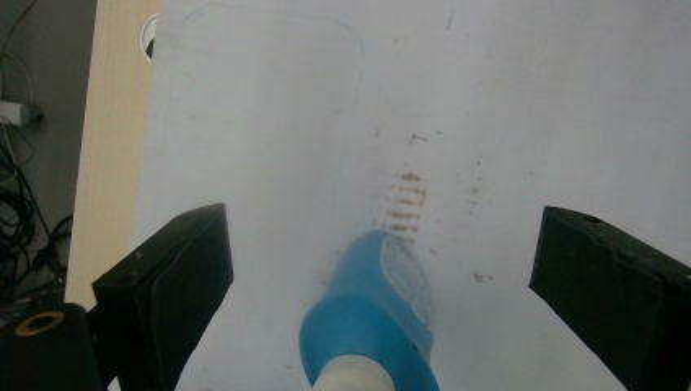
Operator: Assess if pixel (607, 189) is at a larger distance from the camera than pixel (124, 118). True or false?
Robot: False
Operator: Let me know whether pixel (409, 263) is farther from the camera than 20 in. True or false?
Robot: False
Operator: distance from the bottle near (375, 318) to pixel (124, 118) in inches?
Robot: About 13.4 in
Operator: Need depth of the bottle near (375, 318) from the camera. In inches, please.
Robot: About 6.1 in
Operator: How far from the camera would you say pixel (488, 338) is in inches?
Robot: About 12.0 in
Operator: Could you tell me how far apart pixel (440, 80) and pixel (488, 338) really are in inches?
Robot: About 8.8 in
